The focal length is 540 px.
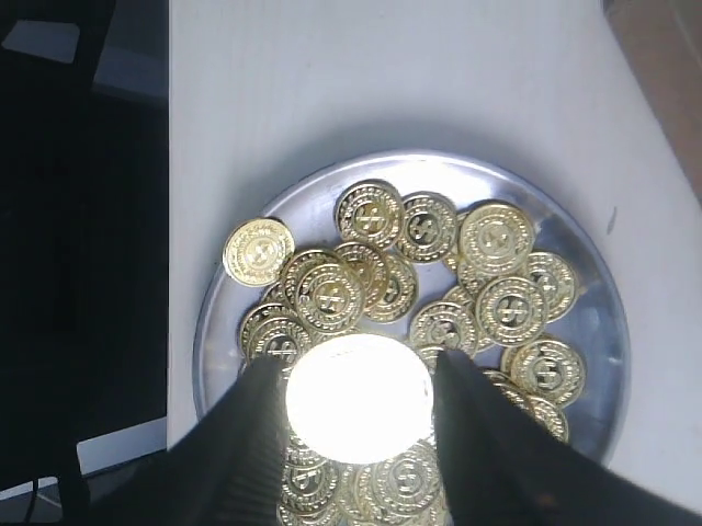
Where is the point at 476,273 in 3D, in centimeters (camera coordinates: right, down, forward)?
(6.3, 1.5, 26.6)

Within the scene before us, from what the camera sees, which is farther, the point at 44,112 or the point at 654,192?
the point at 44,112

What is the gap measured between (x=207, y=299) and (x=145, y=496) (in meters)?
0.192

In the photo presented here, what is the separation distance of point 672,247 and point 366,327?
156 mm

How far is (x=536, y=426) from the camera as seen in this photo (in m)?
0.086

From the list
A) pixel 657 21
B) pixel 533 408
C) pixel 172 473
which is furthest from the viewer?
pixel 533 408

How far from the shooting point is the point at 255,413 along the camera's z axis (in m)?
0.090

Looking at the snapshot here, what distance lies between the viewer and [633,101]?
0.883 feet

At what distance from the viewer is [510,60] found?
26.9 centimetres

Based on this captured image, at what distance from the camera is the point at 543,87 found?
269mm

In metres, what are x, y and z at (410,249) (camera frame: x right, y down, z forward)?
(0.031, 0.004, 0.269)

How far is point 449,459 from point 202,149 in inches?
8.22

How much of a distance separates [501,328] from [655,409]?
0.087 m

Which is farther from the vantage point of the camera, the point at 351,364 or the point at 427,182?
the point at 427,182

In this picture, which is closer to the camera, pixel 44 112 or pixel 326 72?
pixel 326 72

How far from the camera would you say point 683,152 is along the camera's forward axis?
0.260 metres

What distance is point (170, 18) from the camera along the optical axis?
0.270m

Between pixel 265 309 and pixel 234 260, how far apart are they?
30 millimetres

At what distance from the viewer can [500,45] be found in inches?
10.60

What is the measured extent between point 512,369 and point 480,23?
17.2 centimetres

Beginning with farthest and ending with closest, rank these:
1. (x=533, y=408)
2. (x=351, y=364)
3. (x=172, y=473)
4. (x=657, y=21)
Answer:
(x=533, y=408)
(x=657, y=21)
(x=351, y=364)
(x=172, y=473)

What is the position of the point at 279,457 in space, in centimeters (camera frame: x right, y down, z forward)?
(-1.4, 4.3, 10.8)

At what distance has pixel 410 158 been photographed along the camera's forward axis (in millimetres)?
260
